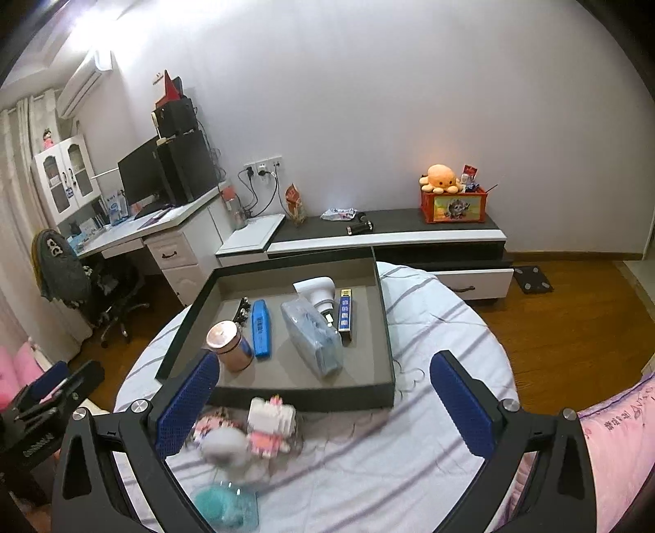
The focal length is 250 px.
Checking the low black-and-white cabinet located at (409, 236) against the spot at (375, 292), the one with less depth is the spot at (375, 292).
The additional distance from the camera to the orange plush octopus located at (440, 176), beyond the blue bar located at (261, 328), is 26.2 inches.
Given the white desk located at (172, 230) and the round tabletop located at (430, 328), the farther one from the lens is the white desk.
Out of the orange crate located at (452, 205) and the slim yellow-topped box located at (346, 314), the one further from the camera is the orange crate.
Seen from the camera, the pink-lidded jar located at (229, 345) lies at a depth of 11.0 inches.
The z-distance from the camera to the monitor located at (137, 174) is 48.6 inches.
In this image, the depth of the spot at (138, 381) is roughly 11.9 inches.
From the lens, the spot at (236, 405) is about 9.9 inches away.
